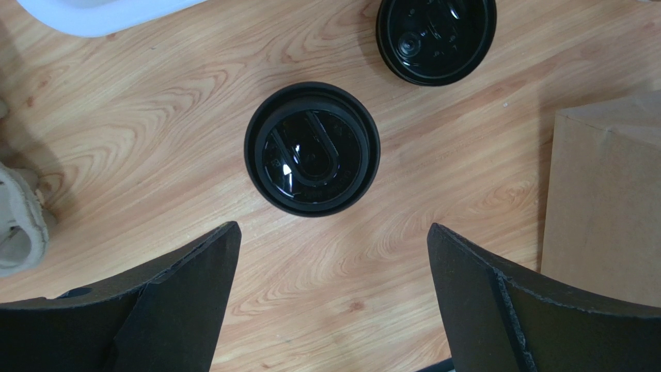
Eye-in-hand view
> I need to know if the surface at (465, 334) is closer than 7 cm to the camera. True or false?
false
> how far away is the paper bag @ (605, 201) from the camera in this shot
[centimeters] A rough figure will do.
approximately 25 cm
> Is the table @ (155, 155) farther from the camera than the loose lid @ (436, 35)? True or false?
true
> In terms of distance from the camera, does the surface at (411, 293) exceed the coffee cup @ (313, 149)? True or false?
true
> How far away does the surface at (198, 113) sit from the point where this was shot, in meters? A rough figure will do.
approximately 0.30 m
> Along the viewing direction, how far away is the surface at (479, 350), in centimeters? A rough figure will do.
approximately 10 cm
